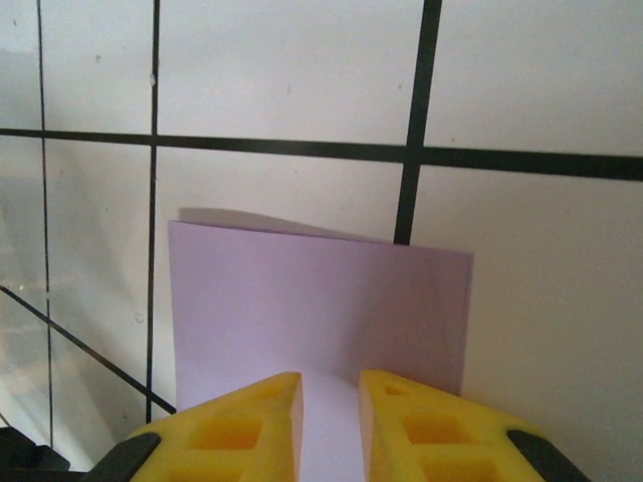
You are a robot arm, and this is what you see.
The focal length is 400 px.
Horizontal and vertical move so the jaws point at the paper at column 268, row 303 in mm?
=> left 17 millimeters, up 8 millimeters
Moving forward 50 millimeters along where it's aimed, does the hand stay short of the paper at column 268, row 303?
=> no
